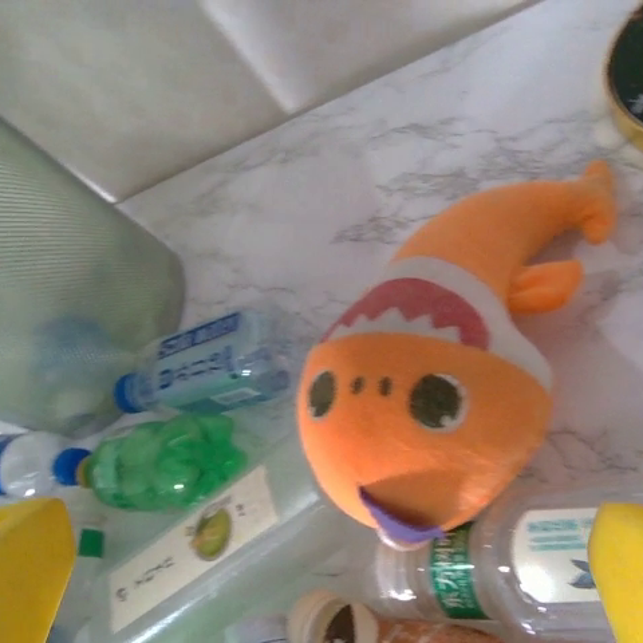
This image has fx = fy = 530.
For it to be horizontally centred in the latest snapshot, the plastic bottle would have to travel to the right.
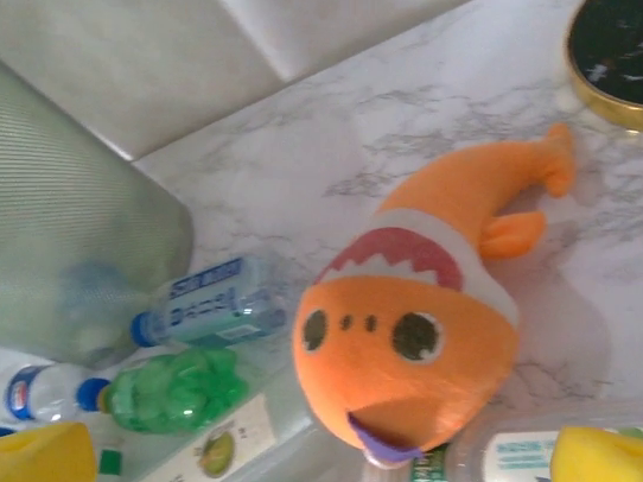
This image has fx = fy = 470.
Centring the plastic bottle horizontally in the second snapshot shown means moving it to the right.
